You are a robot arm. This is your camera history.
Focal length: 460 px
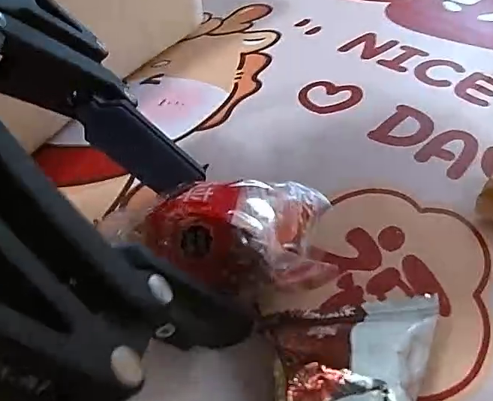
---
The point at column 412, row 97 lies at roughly 21.5 cm from the camera.
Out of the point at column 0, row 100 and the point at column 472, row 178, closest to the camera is the point at column 472, row 178.
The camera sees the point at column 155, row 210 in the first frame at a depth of 14.1 cm.
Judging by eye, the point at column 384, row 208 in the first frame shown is 16.8 cm from the camera.
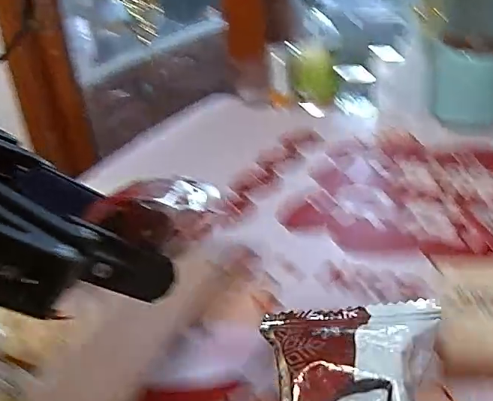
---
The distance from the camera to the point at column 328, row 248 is 43.2 cm.
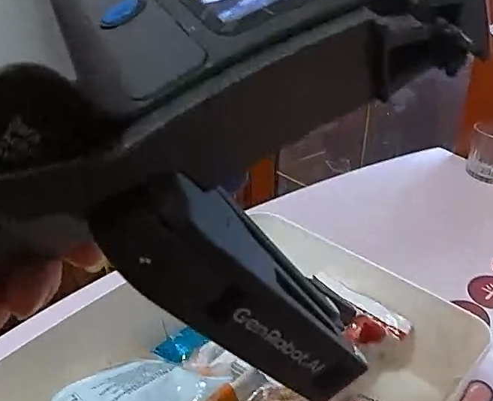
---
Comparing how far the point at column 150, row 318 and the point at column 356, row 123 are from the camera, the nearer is the point at column 150, row 318.
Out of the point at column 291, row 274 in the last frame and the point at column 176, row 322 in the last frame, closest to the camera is the point at column 291, row 274 in the last frame.
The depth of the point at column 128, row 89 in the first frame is 26.3 cm.
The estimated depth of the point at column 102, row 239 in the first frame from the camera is 9.2 cm.
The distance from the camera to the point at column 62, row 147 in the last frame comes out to 7.3 cm.
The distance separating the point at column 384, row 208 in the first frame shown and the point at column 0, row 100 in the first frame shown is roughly 18.7 cm.
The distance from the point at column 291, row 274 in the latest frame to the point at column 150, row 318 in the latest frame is 26.6 cm.
